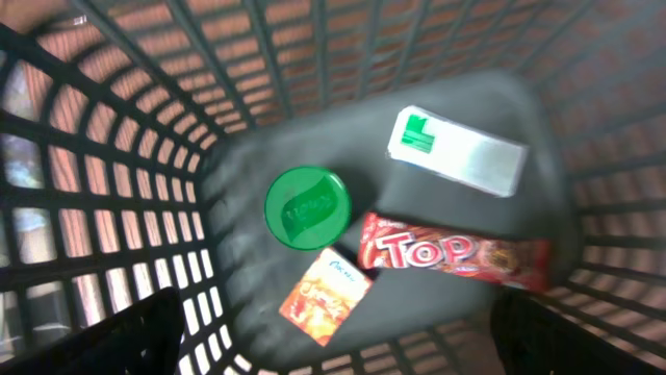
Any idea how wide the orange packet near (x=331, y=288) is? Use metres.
0.071 m
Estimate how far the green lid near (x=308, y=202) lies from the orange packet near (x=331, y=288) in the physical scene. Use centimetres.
9.3 cm
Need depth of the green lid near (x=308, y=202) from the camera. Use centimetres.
25.3 cm
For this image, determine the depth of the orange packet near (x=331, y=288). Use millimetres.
300 mm
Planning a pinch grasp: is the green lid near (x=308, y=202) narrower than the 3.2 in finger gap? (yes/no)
yes
